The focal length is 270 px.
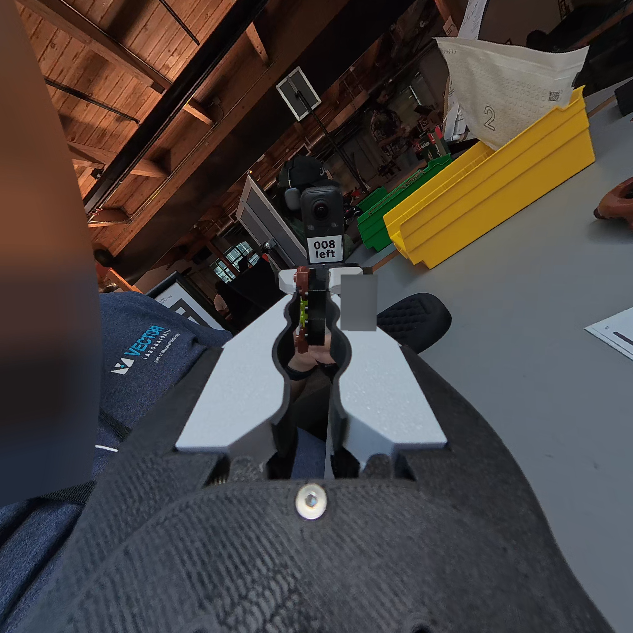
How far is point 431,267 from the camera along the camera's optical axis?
0.472 meters

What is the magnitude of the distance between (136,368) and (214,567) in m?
0.296

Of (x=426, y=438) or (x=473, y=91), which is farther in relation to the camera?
(x=473, y=91)

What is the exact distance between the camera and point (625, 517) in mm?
123

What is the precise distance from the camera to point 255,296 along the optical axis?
4.555 feet

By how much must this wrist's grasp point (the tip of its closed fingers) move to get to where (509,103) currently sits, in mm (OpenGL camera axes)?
(299, 314, -255)

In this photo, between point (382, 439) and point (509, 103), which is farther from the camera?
point (509, 103)

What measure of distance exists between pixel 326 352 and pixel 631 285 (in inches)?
9.98

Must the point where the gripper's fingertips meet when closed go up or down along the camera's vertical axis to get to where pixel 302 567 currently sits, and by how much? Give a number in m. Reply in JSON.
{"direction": "down", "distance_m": 0.053}

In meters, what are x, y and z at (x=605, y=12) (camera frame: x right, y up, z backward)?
(1.611, 1.696, -1.481)

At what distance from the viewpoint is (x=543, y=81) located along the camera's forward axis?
1.144 ft

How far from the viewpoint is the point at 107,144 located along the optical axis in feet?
11.912

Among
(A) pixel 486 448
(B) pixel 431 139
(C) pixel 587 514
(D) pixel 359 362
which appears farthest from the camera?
(B) pixel 431 139

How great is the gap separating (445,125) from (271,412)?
1.377 metres

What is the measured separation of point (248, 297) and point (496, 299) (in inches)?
47.12

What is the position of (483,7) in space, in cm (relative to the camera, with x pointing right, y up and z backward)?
(46.0, 85.0, -72.9)

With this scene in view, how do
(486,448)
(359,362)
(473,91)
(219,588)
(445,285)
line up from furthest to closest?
(473,91) → (445,285) → (359,362) → (486,448) → (219,588)

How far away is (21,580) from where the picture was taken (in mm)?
151

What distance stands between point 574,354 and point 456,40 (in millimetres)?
528

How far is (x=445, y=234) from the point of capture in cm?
44.4

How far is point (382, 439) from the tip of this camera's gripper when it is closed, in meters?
0.100

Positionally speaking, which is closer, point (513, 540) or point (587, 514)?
point (513, 540)

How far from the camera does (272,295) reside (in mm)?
1441

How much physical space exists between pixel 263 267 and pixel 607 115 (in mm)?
1352

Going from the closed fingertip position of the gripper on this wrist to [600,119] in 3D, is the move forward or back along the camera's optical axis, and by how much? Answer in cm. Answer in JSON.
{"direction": "forward", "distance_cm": 33.7}

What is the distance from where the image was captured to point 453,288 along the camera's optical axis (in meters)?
0.377

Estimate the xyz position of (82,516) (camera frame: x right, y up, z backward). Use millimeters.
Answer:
(-46, -39, -52)
